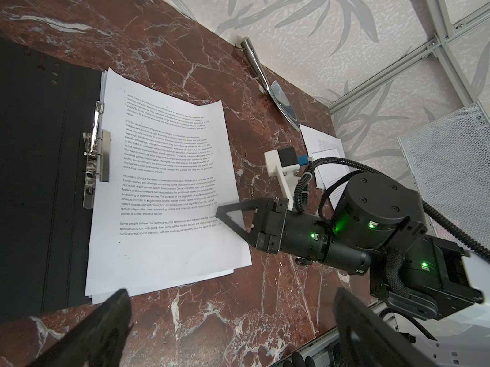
### what's the forward distance to the paper at [160, 241] from the fingertips along the tool axis
Measure in mm.
175

### Is the paper at [160, 241] further left than the gripper is? Write 1 for yes and 0 for no.
1

